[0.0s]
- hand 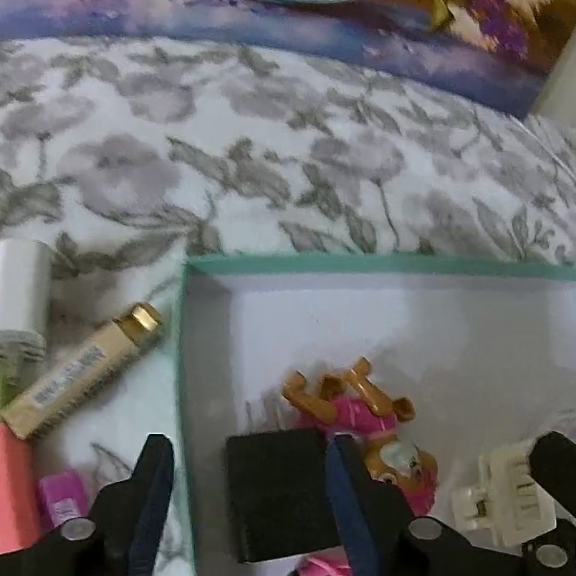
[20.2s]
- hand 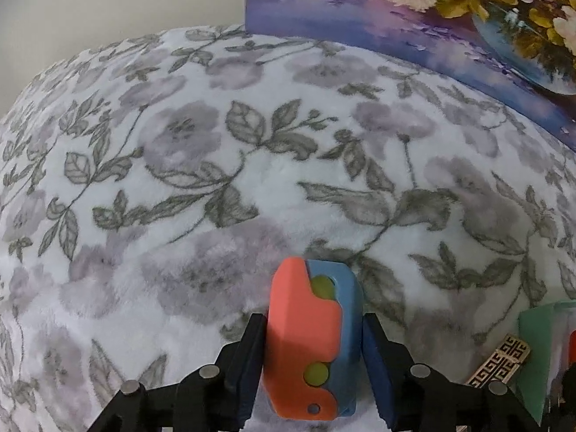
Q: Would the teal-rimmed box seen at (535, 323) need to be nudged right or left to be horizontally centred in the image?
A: left
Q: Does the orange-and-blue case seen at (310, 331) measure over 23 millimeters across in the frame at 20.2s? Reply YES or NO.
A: YES.
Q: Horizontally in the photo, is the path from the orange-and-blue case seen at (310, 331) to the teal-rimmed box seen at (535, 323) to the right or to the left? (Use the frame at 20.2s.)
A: right
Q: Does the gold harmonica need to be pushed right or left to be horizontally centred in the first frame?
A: right
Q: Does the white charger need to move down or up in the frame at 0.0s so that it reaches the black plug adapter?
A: down
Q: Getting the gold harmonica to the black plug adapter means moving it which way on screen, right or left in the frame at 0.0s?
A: right
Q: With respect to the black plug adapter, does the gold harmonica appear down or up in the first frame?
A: up
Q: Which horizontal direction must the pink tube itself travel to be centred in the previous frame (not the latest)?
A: right
